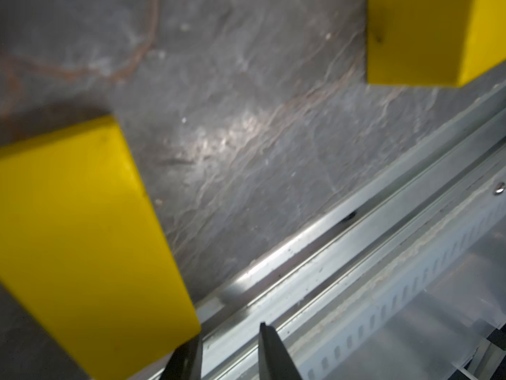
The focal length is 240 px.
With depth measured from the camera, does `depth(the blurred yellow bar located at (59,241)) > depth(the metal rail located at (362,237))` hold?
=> no
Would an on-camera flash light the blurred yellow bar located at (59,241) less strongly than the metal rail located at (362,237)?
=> no
